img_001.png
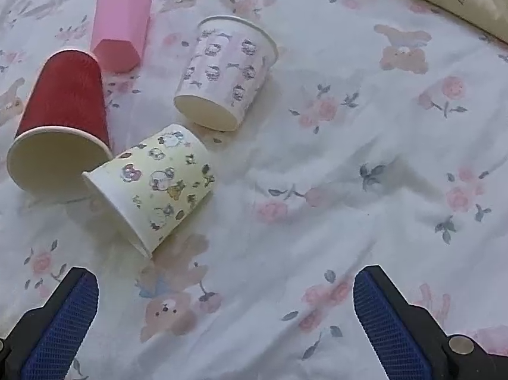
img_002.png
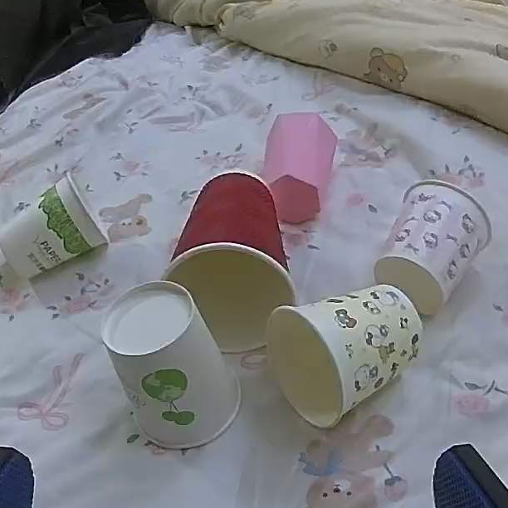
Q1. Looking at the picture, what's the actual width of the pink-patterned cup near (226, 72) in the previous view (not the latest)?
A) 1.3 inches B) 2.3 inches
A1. B

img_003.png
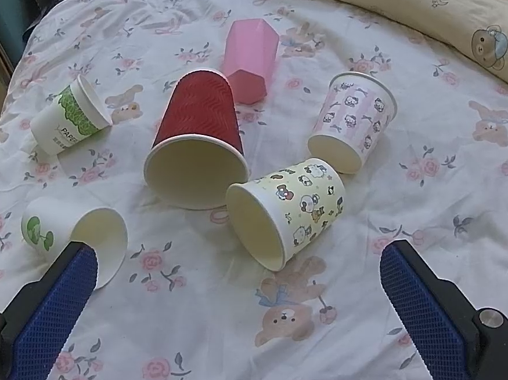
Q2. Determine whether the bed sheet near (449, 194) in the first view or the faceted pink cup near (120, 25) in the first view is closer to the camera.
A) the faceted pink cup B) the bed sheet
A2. B

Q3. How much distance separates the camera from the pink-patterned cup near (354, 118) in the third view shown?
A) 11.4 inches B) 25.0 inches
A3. A

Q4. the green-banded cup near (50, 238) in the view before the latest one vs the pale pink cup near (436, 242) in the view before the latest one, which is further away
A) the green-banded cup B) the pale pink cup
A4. A

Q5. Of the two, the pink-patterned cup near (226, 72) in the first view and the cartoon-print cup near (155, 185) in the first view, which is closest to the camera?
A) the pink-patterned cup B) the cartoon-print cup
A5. B

